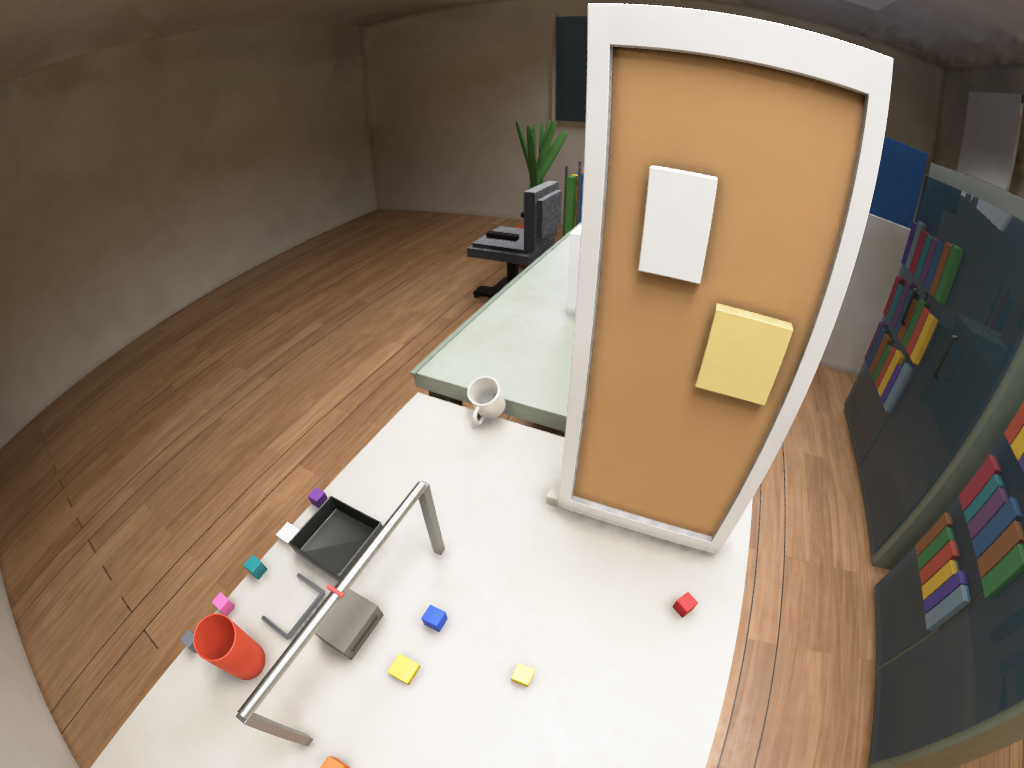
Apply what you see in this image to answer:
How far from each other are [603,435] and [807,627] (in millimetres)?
1443

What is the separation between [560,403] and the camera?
4.060 feet

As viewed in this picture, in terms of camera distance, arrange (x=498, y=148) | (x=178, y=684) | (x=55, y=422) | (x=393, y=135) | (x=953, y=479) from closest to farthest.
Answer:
(x=178, y=684) < (x=953, y=479) < (x=55, y=422) < (x=498, y=148) < (x=393, y=135)

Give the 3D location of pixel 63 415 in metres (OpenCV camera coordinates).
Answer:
(-3.906, 0.274, 2.306)

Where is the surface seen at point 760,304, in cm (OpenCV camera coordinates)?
(35.4, -11.3, 54.0)

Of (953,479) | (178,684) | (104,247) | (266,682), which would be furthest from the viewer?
(104,247)

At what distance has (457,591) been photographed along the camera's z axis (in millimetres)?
810

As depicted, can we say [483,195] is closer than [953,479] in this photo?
No

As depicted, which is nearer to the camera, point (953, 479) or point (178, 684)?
point (178, 684)

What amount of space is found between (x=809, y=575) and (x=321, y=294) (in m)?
4.187

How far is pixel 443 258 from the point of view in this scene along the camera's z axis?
4309mm

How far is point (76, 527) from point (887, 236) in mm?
5463

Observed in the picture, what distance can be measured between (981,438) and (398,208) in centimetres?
689.9

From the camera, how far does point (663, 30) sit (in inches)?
14.87

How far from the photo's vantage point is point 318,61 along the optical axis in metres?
4.165

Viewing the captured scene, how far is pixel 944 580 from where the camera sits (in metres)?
0.832

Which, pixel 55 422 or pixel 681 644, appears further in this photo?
pixel 55 422

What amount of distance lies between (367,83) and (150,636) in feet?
22.057

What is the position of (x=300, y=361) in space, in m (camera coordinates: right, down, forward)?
(-1.508, -0.160, 2.834)

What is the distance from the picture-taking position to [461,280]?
383.7 cm

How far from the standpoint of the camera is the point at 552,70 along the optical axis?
4.005 meters

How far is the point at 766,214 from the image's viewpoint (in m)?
0.469

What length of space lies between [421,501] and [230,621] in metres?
0.446
